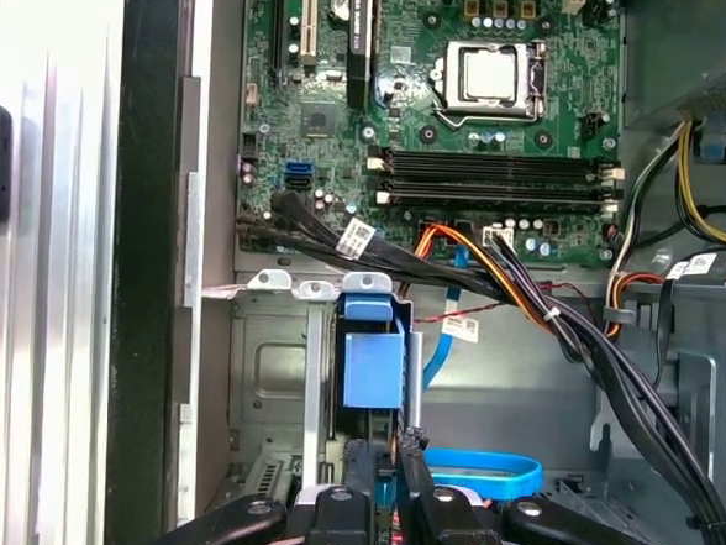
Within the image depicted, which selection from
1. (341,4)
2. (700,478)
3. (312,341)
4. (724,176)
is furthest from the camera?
(724,176)

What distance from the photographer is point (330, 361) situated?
0.178 metres

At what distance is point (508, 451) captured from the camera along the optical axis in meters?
0.333

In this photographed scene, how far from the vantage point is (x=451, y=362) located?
0.333 meters

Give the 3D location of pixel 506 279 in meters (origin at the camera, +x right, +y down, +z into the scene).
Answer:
(0.076, 0.004, 0.262)

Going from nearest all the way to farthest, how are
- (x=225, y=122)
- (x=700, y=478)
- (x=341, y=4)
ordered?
(x=700, y=478) < (x=225, y=122) < (x=341, y=4)

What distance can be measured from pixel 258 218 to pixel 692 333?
0.246 metres

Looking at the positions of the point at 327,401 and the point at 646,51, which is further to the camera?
the point at 646,51

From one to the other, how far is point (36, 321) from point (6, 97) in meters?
0.152

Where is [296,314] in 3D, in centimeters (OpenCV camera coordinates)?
(-4.4, 2.8, 32.4)

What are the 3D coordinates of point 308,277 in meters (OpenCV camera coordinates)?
(-0.036, 0.003, 0.316)

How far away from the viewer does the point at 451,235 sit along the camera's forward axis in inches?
10.88

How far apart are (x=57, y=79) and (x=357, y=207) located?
0.221 meters

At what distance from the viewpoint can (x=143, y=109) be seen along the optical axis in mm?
153

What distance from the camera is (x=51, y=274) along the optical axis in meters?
0.321

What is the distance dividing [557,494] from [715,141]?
258 mm

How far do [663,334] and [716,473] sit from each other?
67mm

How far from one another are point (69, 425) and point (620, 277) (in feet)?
1.208

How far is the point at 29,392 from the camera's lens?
1.052 ft

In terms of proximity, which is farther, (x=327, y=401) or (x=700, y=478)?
(x=700, y=478)

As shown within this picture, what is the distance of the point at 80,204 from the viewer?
0.322 m

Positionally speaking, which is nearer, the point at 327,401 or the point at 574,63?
the point at 327,401

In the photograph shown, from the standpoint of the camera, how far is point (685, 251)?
32.7 centimetres
